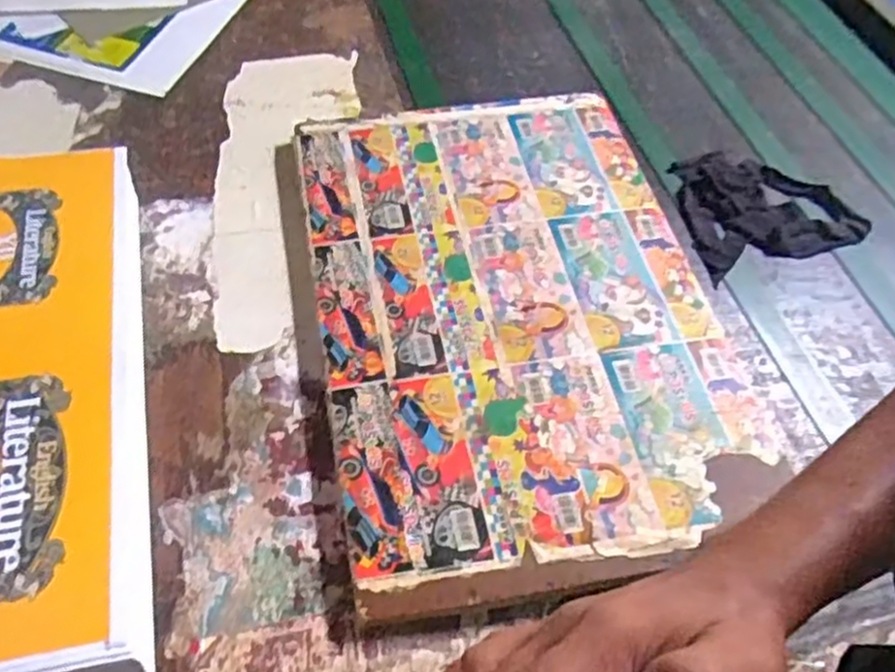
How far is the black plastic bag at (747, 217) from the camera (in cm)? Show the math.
Opposite edges: (707, 271), (871, 221)
Actual span ≈ 20.7 cm
Span in pixels = √((871 − 707)² + (271 − 221)²) = 171 px
Focal length ≈ 750 px
Depth = focal length × actual span / span in pixels = 750 × 20.7 / 171 = 90.8 cm
